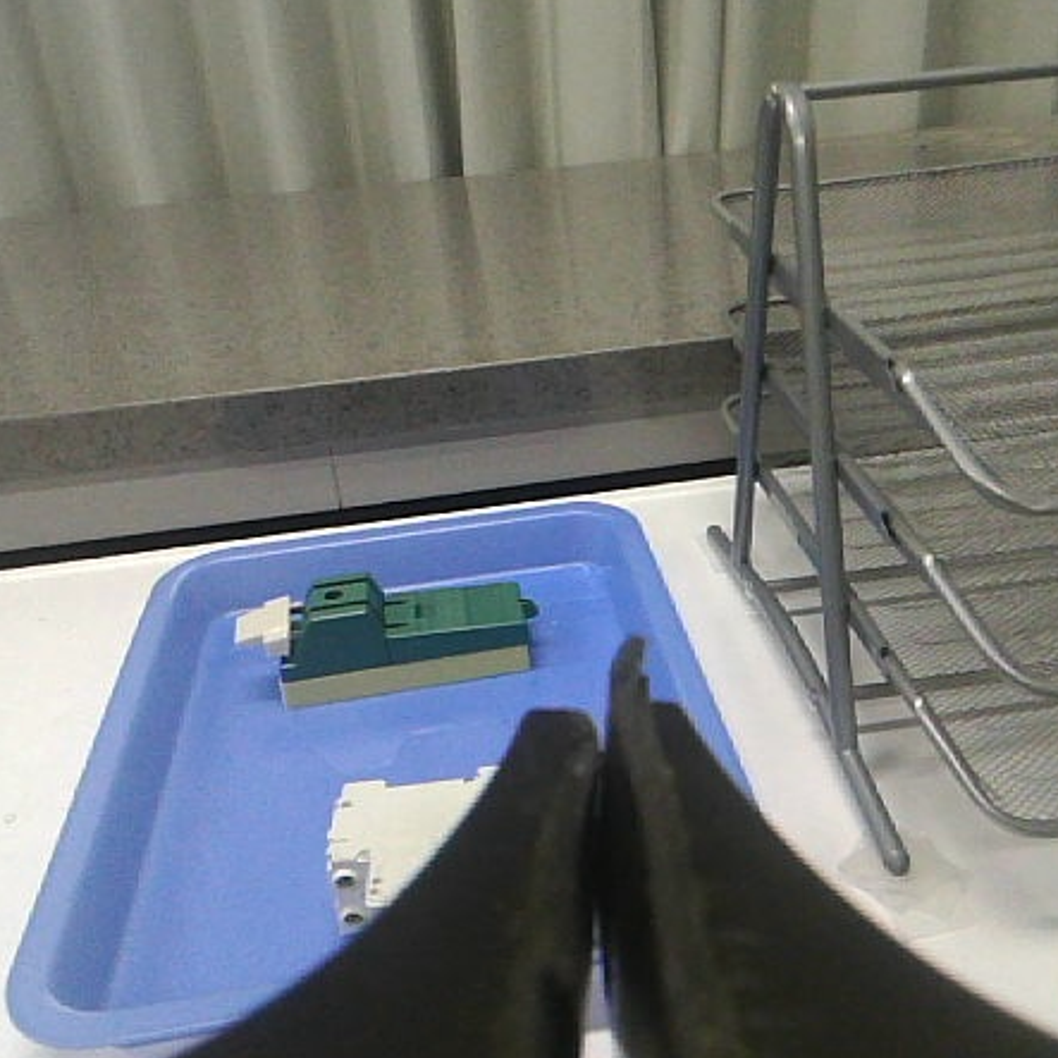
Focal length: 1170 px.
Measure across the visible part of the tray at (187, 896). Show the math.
Physical size ≈ 29.7 cm
Edge pixels: (50, 866), (663, 581)
Size in pixels = √((663 − 50)² + (866 − 581)²) = 676 px
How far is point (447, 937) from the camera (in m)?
0.08
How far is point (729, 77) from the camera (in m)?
1.22
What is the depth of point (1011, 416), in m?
0.44
